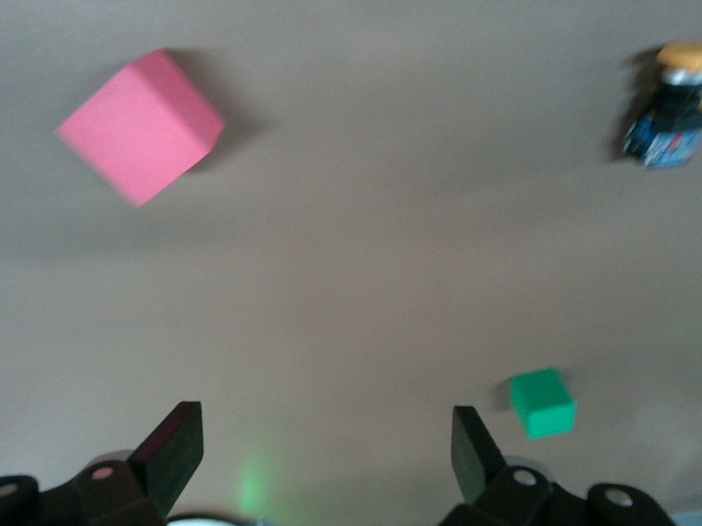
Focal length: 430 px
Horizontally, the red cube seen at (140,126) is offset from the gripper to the left.
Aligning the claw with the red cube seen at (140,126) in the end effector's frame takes 0.108 meters to the left and 0.134 meters up.
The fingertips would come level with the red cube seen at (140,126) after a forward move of 0.081 meters.
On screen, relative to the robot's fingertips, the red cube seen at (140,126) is higher.
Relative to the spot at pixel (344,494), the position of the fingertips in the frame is higher.
